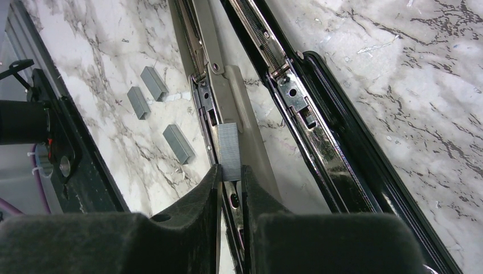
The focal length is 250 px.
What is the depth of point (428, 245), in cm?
11.4
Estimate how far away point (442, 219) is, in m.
0.118
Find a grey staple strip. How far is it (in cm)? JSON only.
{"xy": [230, 161], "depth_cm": 14.3}
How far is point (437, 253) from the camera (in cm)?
11.3
